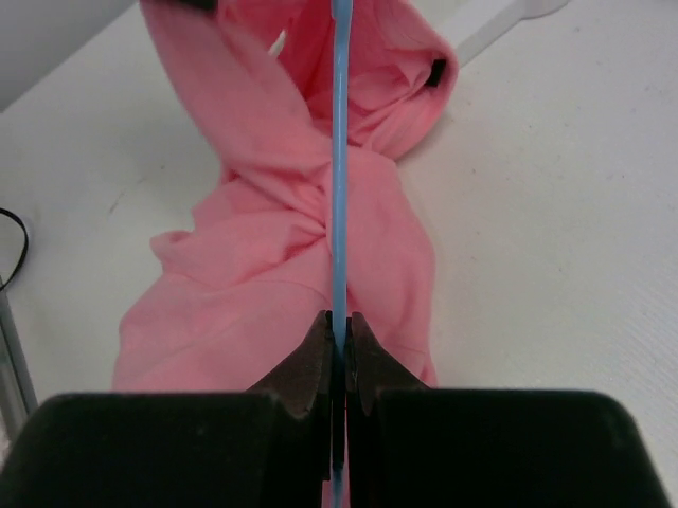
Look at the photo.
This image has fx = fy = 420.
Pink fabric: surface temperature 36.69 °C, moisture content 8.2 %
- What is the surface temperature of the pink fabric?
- The surface temperature of the pink fabric is 36.69 °C.
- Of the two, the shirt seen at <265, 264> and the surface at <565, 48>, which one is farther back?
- the surface at <565, 48>
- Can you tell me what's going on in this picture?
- A dark two-fingered gripper holds a thin blue rod-like object above crumpled pink fabric lying on a pale surface.
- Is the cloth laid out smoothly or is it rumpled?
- The cloth is rumpled, with plenty of folds and creases.
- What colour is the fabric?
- Pink
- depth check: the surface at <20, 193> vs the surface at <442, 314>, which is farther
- the surface at <20, 193>
